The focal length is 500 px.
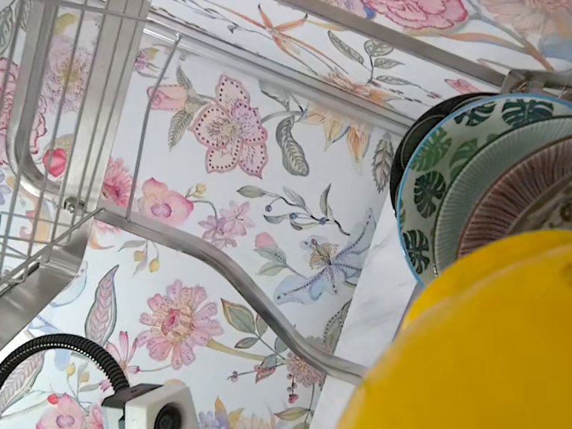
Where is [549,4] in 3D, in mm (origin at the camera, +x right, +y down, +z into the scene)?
(206, -154, 373)

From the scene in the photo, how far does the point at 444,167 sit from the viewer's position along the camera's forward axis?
9.75 inches

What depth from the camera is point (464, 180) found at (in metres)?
0.227

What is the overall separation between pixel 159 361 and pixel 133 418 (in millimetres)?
702

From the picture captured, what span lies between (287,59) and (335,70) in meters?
0.091

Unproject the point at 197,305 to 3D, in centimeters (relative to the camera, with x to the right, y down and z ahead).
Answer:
(-16.1, 15.8, 94.1)

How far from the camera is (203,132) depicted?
3.003ft

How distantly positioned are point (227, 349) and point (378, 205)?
0.382 meters

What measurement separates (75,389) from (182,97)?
0.535 m

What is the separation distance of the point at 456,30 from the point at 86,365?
81.8 centimetres

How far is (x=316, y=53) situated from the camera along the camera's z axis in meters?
0.752

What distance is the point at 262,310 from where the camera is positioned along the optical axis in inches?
16.48

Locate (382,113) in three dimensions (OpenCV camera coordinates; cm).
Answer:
(17.9, -17.3, 89.4)

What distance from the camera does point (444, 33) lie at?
50.3cm

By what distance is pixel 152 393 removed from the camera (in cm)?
29.2

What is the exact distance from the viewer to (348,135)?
92.5cm

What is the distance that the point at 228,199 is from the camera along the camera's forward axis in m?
0.928
